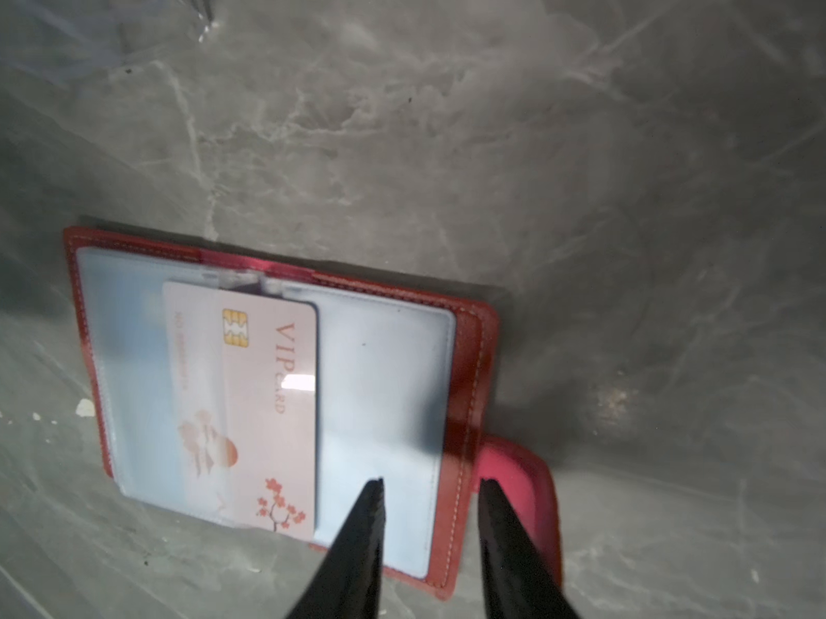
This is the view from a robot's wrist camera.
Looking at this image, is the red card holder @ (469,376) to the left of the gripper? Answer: No
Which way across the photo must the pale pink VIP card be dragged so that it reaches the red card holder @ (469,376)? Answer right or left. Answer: right
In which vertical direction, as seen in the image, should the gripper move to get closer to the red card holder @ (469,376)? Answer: up
